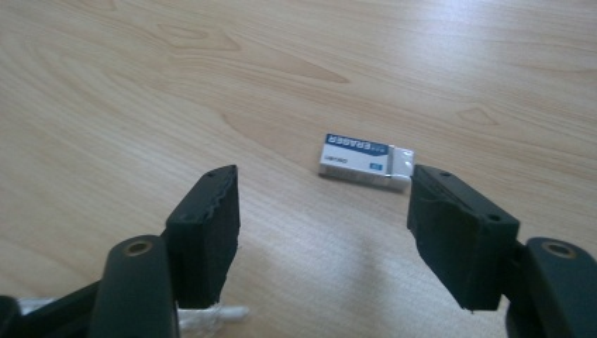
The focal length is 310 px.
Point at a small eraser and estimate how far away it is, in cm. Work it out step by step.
Pixel: (361, 161)
Opposite edges: (363, 181), (371, 141)
Apparent size = sqrt((371 - 363)^2 + (181 - 141)^2) = 41 px
Real size ≈ 1.9 cm
Depth = focal length * real size / apparent size = 310 * 1.9 / 41 = 14.4 cm
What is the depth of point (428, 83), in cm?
17.8
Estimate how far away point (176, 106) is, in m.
0.17
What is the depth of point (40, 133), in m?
0.16
